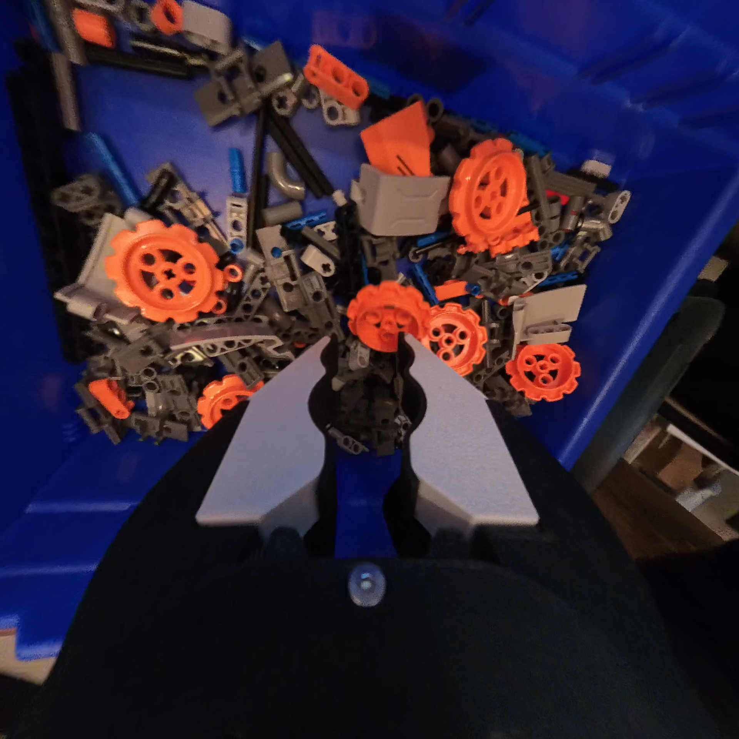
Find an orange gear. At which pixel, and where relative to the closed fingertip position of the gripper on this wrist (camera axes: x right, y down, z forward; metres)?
(383, 316), offset (0.007, -0.010, -0.005)

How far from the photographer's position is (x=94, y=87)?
0.370 feet

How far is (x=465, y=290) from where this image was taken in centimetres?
16.9

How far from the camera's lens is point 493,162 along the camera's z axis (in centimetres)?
12.9

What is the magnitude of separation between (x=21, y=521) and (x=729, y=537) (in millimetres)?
2399

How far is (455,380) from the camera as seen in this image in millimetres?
101

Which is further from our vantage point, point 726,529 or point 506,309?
point 726,529

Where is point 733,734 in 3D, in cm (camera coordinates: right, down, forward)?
(20.9, 21.0, 17.9)

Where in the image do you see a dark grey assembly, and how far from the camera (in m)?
(368, 400), 0.185 m

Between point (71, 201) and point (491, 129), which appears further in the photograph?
point (491, 129)

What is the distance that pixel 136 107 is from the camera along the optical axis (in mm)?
117

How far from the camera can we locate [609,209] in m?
0.16

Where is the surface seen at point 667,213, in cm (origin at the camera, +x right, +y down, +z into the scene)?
(14.4, -7.5, 14.9)

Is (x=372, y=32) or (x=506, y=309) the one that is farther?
(x=506, y=309)

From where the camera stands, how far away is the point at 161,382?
151 mm

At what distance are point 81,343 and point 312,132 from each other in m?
0.14

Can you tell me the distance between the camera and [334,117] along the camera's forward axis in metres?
0.13

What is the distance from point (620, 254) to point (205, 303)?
0.21m

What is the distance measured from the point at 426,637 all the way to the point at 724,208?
7.89 inches
